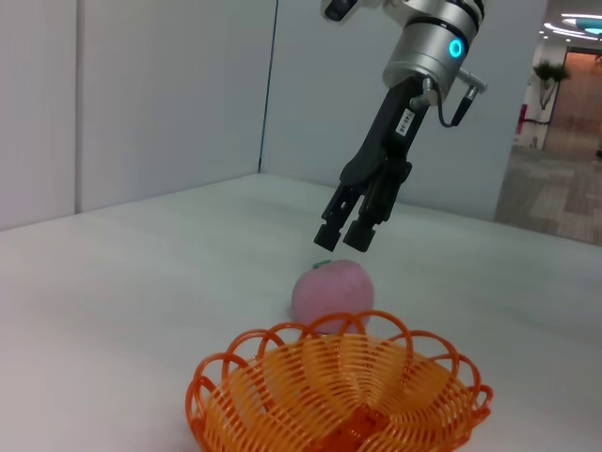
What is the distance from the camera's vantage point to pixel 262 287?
473 mm

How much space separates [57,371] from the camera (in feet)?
1.064

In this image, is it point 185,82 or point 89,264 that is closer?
point 89,264

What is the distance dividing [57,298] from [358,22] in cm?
57.1

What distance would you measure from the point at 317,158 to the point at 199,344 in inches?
20.91

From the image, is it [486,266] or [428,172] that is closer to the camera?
[486,266]

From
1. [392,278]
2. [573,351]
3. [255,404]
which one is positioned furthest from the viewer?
[392,278]

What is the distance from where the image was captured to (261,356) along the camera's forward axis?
304 millimetres

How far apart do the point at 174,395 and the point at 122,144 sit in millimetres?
381

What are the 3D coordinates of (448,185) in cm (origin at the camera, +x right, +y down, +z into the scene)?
(21.7, -6.2, 81.2)

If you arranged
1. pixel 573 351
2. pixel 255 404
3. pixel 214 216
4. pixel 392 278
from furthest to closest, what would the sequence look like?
pixel 214 216 > pixel 392 278 > pixel 573 351 > pixel 255 404

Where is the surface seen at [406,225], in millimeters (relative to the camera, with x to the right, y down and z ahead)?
(142, -4, 723)

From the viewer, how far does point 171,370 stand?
0.338m

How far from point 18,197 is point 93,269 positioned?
126mm

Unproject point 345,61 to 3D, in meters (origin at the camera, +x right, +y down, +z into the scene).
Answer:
(0.072, -0.237, 0.814)

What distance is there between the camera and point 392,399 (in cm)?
32.8

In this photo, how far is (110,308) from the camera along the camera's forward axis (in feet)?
1.328

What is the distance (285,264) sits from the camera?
1.752 ft

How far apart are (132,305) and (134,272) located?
0.204 feet

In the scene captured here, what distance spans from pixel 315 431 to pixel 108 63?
0.443 metres

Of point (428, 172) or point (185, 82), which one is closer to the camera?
point (185, 82)

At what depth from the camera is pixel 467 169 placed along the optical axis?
2.622 ft

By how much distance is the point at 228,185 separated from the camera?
2.651 ft
